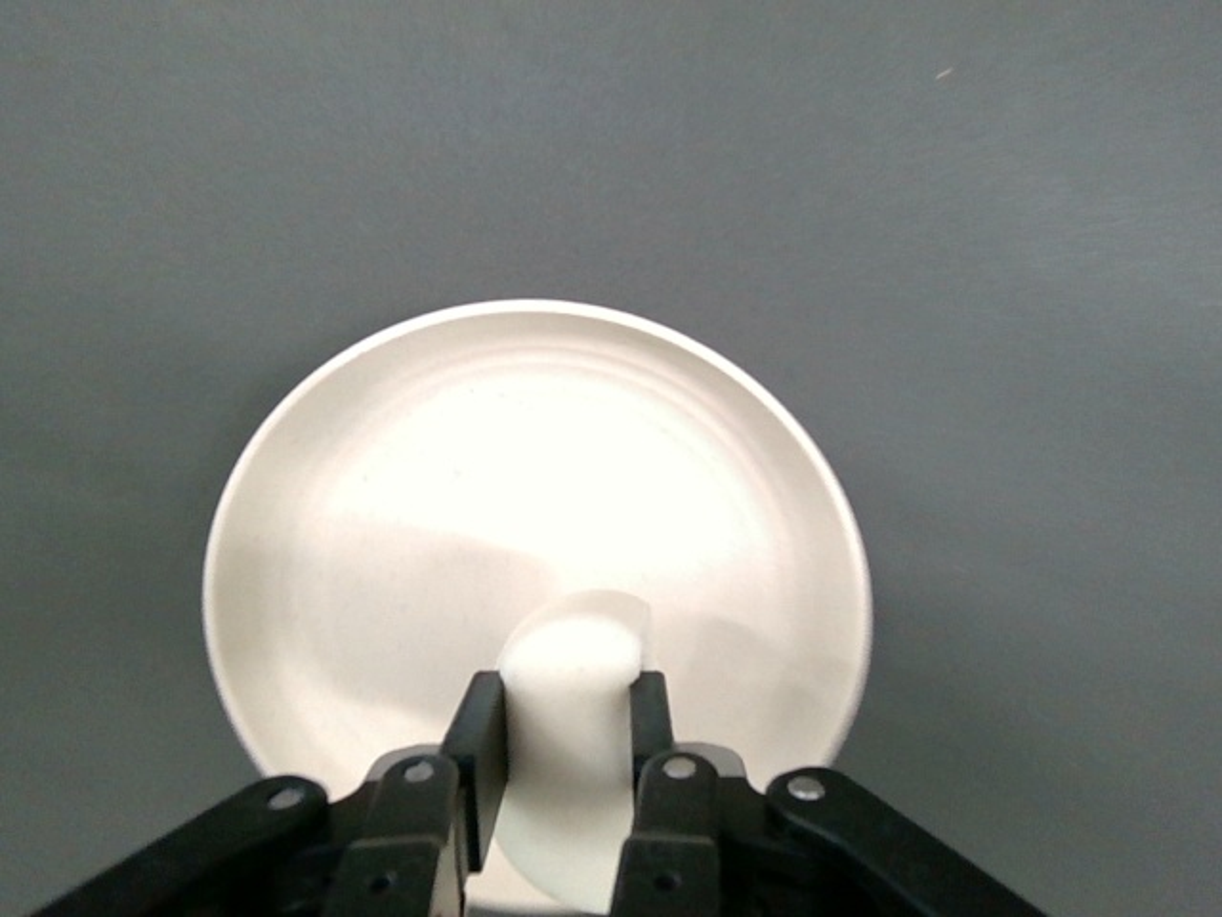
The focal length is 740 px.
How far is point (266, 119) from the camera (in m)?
0.21
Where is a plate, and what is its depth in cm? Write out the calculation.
Location: (493, 459)
Edges: (207, 554), (857, 536)
Size in pixels = sqrt((857 - 207)**2 + (554 - 536)**2) = 650 px
Actual size ~ 19.0 cm
Depth = focal length * actual size / size in pixels = 740 * 19.0 / 650 = 21.6 cm
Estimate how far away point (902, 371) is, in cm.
22.7
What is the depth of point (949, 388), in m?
0.23
